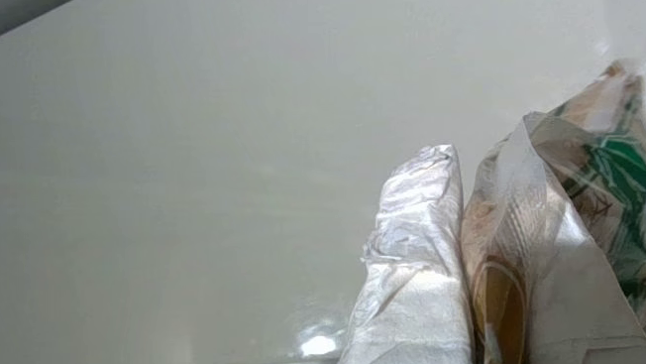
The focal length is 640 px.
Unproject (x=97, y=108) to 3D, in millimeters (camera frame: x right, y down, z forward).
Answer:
(-190, -62, 588)

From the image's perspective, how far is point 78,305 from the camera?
1.873 ft

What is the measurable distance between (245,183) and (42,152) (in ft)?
0.813

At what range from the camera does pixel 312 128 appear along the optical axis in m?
0.449

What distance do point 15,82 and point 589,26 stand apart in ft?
1.790

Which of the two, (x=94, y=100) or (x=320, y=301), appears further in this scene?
(x=94, y=100)

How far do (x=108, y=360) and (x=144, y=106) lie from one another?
20.7 centimetres

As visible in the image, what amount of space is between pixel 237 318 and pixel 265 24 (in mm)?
215

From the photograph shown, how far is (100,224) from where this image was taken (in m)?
0.567

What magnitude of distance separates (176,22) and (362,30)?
0.595ft

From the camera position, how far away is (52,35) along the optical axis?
2.109 feet

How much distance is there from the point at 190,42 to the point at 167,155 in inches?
3.59

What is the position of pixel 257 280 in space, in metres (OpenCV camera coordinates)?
(-0.044, 0.069, 0.461)

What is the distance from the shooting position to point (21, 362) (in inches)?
23.86

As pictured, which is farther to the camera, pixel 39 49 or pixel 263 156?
pixel 39 49

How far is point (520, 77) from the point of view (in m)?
0.365

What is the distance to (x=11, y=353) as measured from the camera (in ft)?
2.023

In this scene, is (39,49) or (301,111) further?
(39,49)

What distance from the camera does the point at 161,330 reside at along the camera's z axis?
51.0cm

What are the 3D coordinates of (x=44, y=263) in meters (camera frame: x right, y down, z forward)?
(-0.242, 0.073, 0.605)

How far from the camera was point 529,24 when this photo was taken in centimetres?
36.6
